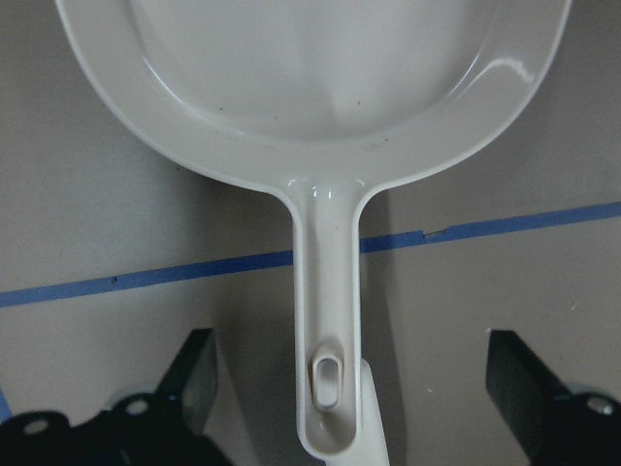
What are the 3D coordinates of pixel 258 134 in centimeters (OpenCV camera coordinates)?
(-3.2, -5.3, 24.6)

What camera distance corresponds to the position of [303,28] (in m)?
0.237

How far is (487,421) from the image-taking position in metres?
0.340

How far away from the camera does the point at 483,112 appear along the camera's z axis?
8.45 inches

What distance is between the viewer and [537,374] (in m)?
0.110

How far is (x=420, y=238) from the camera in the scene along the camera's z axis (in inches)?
11.22

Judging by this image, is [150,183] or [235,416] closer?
[150,183]

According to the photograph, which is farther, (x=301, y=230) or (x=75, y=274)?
(x=75, y=274)

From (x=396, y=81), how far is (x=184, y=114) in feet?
0.375

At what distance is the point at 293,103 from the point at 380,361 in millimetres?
182

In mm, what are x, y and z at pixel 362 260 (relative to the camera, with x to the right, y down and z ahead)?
(28, 18, 287)

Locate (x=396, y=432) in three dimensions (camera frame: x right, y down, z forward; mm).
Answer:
(58, 149, 337)

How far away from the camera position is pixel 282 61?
0.241 m

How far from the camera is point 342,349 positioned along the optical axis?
214mm

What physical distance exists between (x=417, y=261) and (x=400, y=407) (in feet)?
0.377

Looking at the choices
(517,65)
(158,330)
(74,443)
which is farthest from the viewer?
(158,330)

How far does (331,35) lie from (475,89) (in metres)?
0.080

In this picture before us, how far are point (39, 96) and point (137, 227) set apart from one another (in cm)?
8.6

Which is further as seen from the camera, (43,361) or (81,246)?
(43,361)

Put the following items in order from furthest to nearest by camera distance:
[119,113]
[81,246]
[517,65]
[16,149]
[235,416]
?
1. [235,416]
2. [81,246]
3. [16,149]
4. [517,65]
5. [119,113]

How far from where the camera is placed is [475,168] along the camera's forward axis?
10.71 inches

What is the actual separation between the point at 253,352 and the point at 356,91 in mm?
180

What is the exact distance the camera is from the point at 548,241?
0.292 meters
